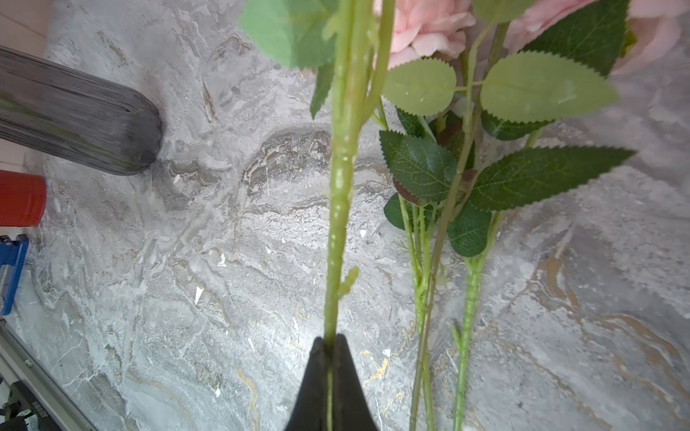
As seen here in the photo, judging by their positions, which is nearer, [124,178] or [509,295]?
[509,295]

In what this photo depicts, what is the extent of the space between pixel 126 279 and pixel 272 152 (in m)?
0.271

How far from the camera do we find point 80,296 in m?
0.367

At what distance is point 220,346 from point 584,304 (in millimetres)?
298

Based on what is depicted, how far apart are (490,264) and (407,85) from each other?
0.122 metres

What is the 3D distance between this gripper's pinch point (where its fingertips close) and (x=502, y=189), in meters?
0.105

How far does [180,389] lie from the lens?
0.883ft

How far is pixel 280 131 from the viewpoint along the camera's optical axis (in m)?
0.240

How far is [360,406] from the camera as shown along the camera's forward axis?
6.2 centimetres

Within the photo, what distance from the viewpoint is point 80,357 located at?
1.170 feet

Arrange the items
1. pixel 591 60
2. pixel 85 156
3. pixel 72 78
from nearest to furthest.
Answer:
pixel 591 60, pixel 72 78, pixel 85 156

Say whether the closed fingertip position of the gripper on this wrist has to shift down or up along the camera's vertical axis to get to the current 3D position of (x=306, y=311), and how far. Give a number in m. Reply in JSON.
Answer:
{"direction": "down", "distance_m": 0.032}

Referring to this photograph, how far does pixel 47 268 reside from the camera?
1.370 feet

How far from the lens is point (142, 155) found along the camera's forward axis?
30.5 centimetres

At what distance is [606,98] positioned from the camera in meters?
0.098

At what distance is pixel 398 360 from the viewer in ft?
0.593

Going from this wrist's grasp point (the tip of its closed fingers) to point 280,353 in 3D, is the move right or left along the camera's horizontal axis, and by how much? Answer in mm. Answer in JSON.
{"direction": "left", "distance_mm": 47}

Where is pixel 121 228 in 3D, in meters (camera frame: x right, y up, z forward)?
(-0.293, -0.022, 0.337)

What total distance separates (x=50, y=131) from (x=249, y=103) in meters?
0.200

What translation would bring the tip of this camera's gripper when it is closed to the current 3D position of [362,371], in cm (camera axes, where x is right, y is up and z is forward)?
(2.5, -6.7, 9.6)

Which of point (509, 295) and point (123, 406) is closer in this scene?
point (509, 295)

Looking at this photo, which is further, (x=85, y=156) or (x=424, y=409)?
(x=85, y=156)

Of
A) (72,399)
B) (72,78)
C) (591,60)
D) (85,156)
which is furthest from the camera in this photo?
(72,399)

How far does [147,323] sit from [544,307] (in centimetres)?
39.9

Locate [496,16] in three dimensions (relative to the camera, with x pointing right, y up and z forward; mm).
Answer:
(80, 88, 115)

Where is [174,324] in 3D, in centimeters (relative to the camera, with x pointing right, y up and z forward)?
(-18.2, -12.2, 28.0)

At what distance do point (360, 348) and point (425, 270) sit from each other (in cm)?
8.2
